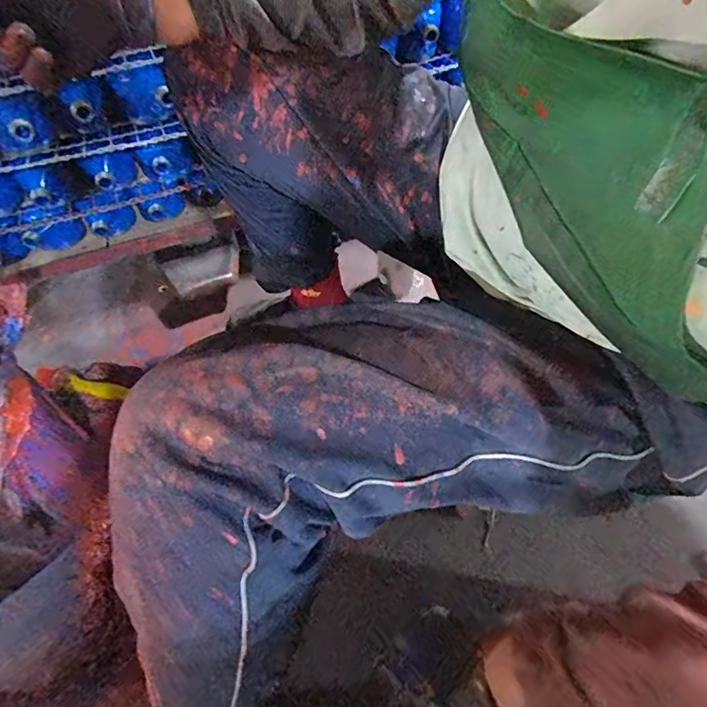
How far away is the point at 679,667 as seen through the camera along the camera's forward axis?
26.7 centimetres

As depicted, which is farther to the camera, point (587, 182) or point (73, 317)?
point (73, 317)

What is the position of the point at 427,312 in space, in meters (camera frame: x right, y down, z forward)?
(0.049, -0.030, 0.324)

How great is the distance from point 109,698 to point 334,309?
51.6 cm

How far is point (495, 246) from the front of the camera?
33.4 centimetres

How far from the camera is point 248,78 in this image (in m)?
0.392

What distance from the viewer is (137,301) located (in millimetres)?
827

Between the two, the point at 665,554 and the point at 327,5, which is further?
the point at 665,554

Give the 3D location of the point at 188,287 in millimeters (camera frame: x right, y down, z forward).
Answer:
(-273, -112, 770)

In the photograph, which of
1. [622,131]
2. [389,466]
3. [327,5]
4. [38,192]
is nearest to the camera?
[622,131]

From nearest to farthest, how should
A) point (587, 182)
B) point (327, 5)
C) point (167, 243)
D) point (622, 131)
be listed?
point (622, 131)
point (587, 182)
point (327, 5)
point (167, 243)

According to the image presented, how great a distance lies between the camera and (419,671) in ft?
1.825

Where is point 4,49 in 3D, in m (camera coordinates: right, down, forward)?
(-0.242, -0.211, 0.303)

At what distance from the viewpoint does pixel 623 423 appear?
1.034 feet

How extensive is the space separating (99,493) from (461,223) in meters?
0.521

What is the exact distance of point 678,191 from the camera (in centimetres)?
17.0

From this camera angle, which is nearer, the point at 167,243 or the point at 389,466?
the point at 389,466

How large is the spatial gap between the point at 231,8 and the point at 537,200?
284 millimetres

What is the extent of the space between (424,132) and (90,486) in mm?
544

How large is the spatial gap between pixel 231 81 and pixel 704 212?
37.3 centimetres

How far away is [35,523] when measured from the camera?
0.512 meters

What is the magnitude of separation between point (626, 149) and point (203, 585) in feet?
0.998

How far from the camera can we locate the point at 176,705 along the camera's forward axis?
0.325m
